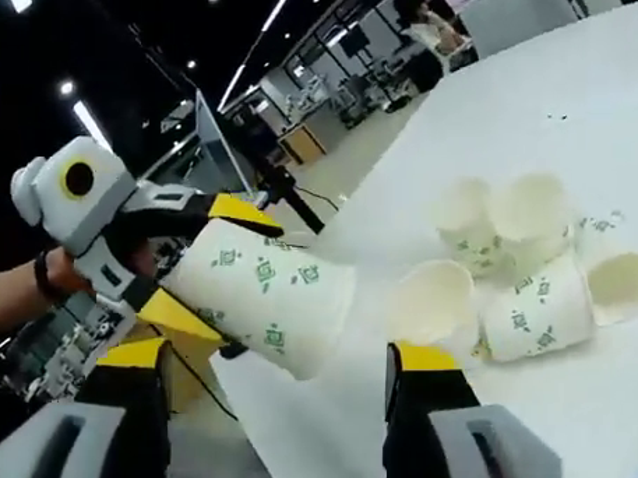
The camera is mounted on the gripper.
Tell me the width of the paper cup at (x=279, y=298) in the real world. Roughly is fine.
=> 0.06 m
For this image, determine the depth of the paper cup at (x=279, y=298). Roughly is fine.
=> 0.14 m
